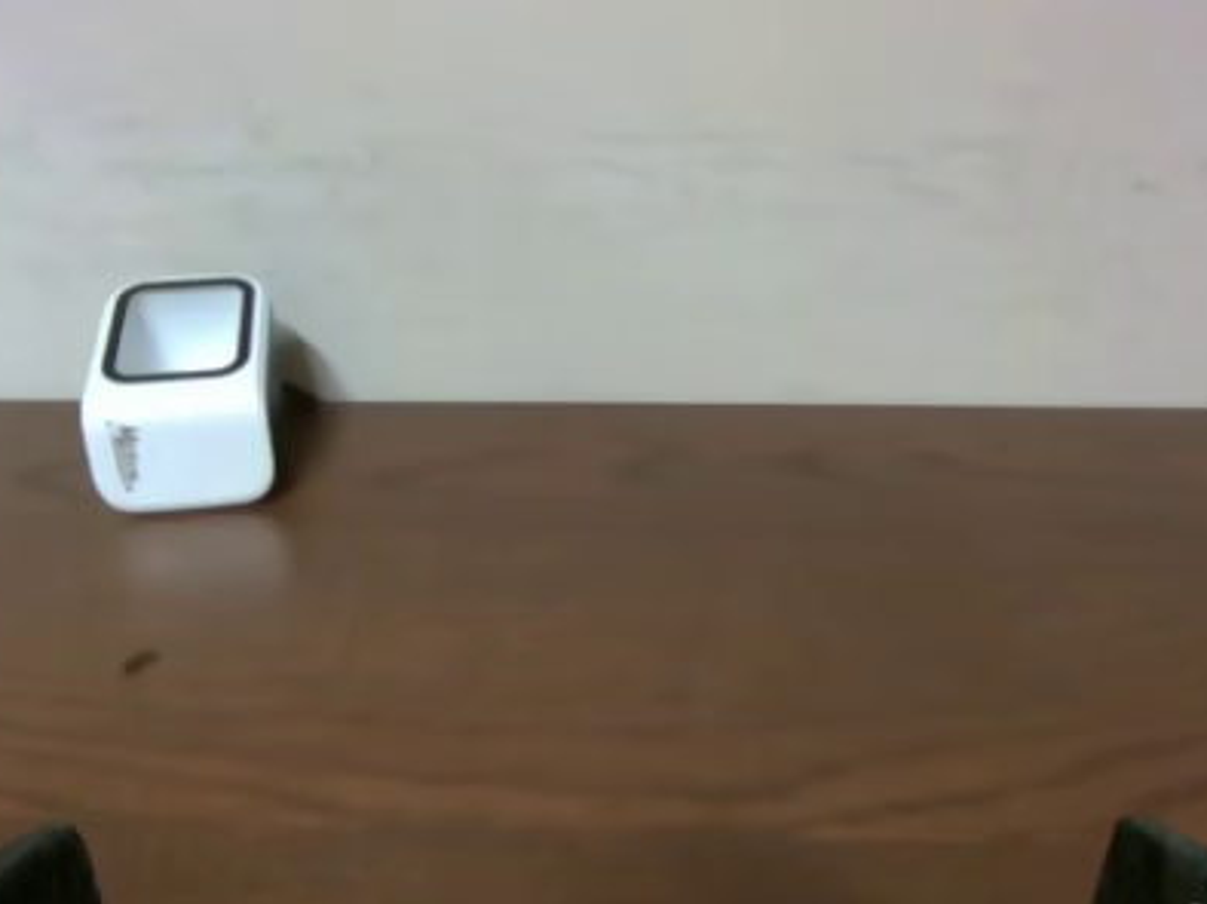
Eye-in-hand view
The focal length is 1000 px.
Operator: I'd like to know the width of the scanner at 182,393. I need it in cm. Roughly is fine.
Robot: 9cm
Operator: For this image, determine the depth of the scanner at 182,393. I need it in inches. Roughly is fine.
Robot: 19in
